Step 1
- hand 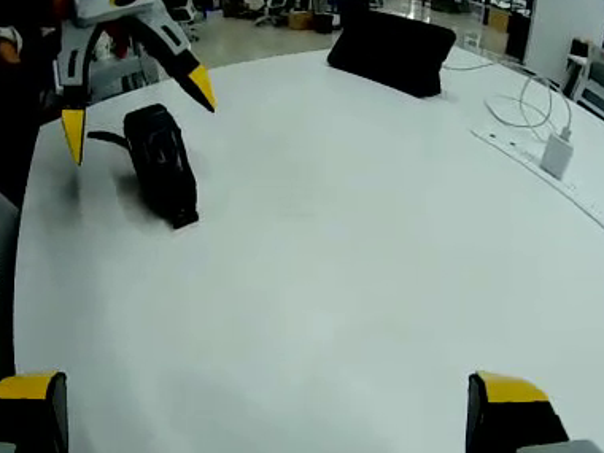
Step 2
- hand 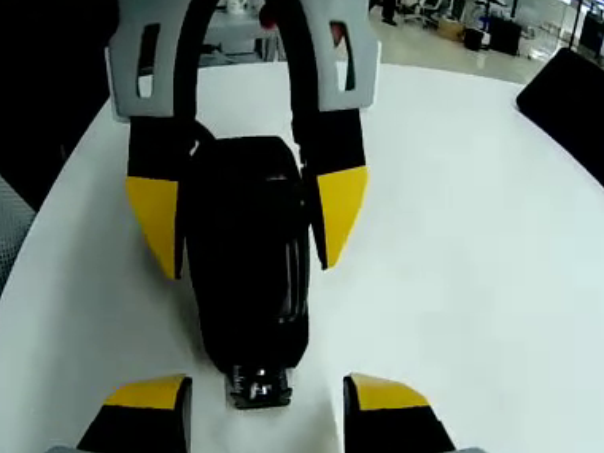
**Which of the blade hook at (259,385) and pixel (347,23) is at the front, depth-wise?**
pixel (347,23)

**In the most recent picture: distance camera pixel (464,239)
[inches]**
8.3

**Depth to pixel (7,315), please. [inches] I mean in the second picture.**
5.5

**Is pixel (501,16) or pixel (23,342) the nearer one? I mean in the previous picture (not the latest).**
pixel (23,342)

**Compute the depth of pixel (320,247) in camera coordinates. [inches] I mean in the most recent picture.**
5.6

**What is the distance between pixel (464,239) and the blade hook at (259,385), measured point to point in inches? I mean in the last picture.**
6.4

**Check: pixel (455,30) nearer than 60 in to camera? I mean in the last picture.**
no

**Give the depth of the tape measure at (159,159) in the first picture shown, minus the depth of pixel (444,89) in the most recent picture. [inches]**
-5.8

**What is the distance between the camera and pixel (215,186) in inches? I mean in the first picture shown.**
12.5

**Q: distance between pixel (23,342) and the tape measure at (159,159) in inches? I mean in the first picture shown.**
7.3

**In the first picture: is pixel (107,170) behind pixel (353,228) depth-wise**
yes

